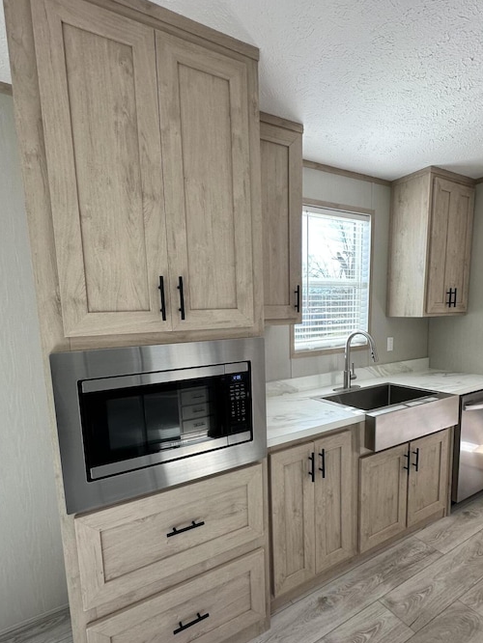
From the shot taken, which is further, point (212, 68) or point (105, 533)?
point (212, 68)

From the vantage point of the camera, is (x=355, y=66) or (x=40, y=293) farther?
(x=355, y=66)

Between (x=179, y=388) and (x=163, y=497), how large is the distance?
411 millimetres

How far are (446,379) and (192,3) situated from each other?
2810mm

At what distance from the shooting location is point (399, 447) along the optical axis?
2015mm

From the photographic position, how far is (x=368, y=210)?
9.14ft

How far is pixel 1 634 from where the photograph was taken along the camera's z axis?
4.87ft

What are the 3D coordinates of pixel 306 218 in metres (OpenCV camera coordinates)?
(0.46, -0.71, 2.51)

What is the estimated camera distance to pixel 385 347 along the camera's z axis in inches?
115

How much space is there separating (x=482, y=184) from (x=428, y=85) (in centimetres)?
161

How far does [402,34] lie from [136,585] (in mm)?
2254

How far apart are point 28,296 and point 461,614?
2.64 m

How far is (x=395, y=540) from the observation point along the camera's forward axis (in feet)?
6.87

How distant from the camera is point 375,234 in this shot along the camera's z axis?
9.27 feet

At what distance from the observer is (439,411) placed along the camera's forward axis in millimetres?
2165

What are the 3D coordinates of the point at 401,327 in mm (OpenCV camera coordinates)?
(1409, 76, 3011)

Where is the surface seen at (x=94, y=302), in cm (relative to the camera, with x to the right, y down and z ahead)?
(-48, -5, 111)

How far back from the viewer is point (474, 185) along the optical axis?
114 inches

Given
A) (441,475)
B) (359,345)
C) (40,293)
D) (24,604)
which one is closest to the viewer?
(40,293)

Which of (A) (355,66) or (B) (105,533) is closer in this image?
(B) (105,533)

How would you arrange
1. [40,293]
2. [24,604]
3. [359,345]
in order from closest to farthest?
[40,293], [24,604], [359,345]

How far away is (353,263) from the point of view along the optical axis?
2.76m

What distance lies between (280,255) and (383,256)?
1438 mm
